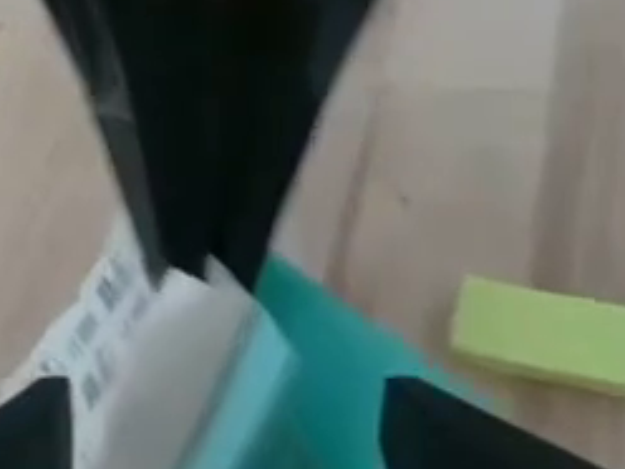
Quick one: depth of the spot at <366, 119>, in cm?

24.4 centimeters.

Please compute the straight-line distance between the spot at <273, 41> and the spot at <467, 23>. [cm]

15.7 centimeters.

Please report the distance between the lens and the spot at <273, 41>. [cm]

11.9 centimeters.

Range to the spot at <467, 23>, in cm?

26.3 centimeters.

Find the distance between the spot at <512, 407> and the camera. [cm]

19.0 centimeters.

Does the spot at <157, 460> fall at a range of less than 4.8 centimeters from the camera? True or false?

False.

